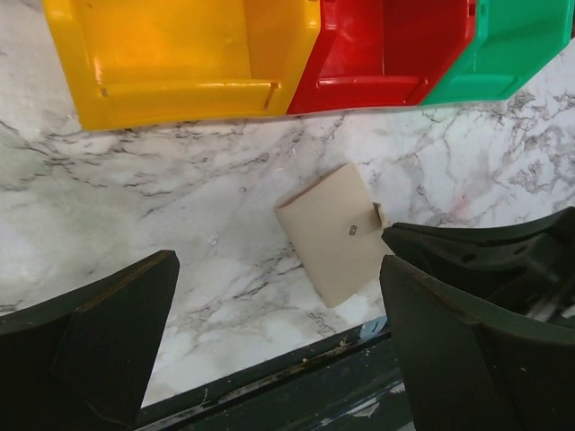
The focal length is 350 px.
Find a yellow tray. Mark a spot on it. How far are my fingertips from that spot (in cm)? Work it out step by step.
Where the fingertips would meet: pixel (274, 264), depth ≈ 14.9 cm
Yellow tray: pixel (146, 62), depth ≈ 21.3 cm
Ahead = object depth − fingertip depth = 21.3 − 14.9 = 6.4 cm
Right of the fingertips ≈ -8.1 cm
Down from the fingertips ≈ -11.5 cm
Distance = √(ahead² + right² + down²) = √(6.4² + (-8.1)² + (-11.5)²) = 15.5 cm
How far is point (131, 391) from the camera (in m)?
0.11
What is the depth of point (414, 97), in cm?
27.1
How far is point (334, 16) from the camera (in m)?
0.18
